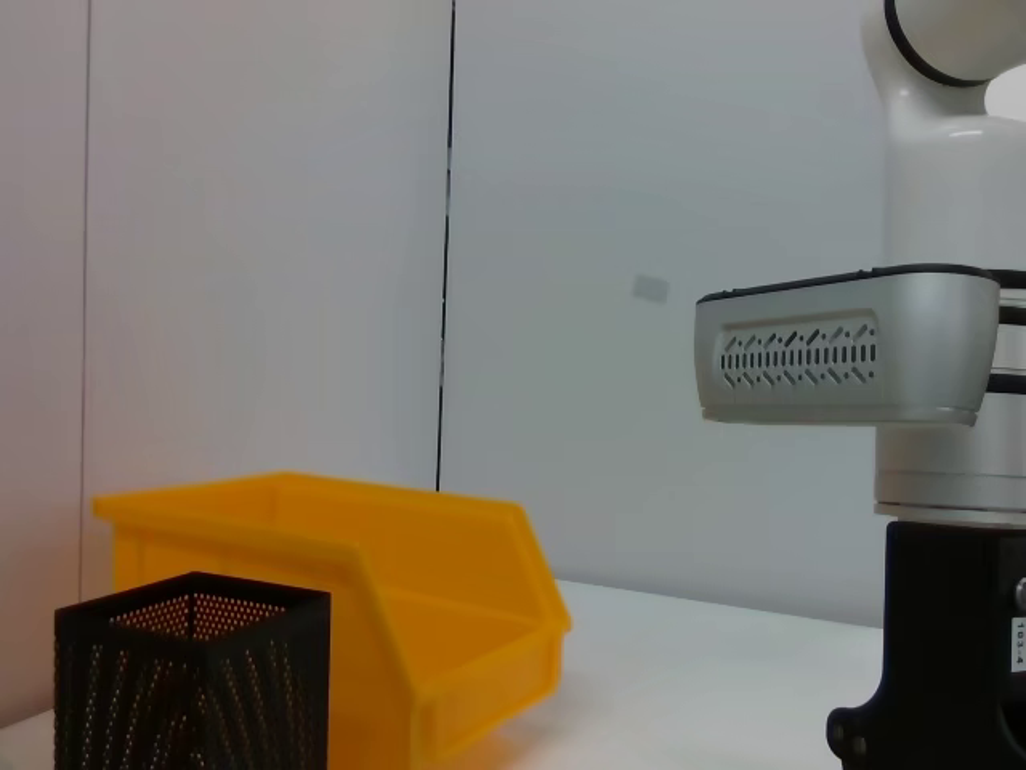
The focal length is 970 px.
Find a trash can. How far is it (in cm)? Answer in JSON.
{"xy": [432, 594], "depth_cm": 55.6}
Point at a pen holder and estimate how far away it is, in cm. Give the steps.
Location: (193, 672)
Edge pixels: (55, 671), (329, 671)
Span in the image = 329 − 55 = 274 px
Actual span ≈ 9.6 cm
Distance = focal length × actual span ÷ span in the image = 970 × 9.6 ÷ 274 = 34.0 cm
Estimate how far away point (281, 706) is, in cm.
35.4
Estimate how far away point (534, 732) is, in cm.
52.6
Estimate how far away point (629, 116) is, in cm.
83.3
